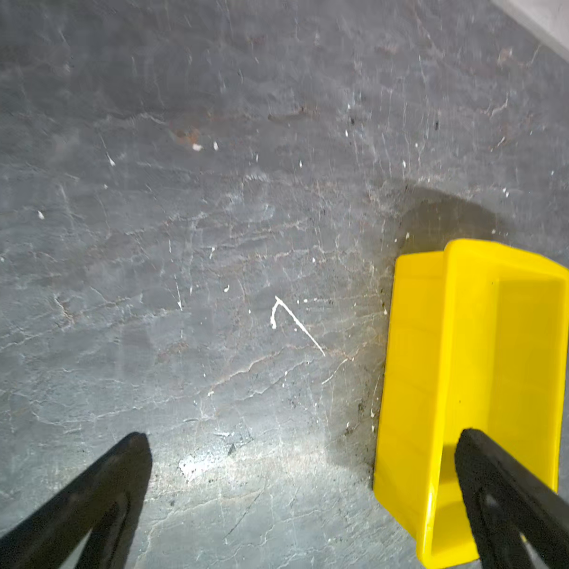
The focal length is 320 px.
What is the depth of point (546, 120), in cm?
42.8
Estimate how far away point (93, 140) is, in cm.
21.2
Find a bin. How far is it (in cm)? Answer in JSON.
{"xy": [481, 303], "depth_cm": 37.0}
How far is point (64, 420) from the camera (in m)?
0.207
